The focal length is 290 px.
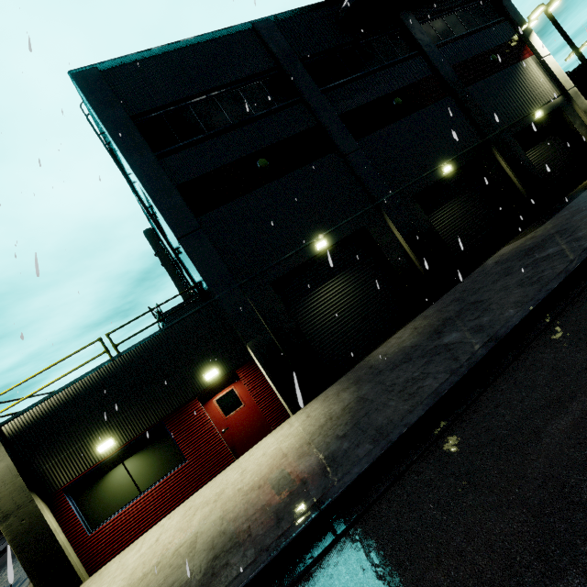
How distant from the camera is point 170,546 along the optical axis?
6.92 meters

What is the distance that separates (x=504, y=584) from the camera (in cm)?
279

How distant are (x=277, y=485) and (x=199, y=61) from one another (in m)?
15.7

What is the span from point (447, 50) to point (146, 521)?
25.2m

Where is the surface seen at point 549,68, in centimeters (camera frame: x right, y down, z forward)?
(1554, -1365, 1780)

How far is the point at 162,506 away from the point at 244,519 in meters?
4.54

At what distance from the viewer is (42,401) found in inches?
339

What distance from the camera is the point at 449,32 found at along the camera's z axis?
1683cm

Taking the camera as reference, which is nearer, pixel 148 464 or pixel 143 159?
pixel 148 464

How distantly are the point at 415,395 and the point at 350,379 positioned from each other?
3706mm

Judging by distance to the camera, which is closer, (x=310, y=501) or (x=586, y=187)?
(x=310, y=501)

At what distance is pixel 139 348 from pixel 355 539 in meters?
8.24

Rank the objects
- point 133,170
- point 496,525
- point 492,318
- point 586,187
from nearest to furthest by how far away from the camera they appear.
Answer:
point 496,525 → point 492,318 → point 133,170 → point 586,187

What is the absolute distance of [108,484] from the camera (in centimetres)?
884

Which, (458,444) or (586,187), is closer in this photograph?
(458,444)

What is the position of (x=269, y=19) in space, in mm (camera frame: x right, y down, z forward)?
(-1122, -12644, 13555)

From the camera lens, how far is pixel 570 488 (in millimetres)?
3193

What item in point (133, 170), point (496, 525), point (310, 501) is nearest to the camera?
point (496, 525)

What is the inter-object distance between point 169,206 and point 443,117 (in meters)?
14.3

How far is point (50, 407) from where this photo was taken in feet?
28.9

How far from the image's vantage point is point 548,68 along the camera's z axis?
17.8 meters

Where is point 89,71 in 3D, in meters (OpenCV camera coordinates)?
(-7.68, -8.34, 11.05)

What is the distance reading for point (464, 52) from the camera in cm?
1656
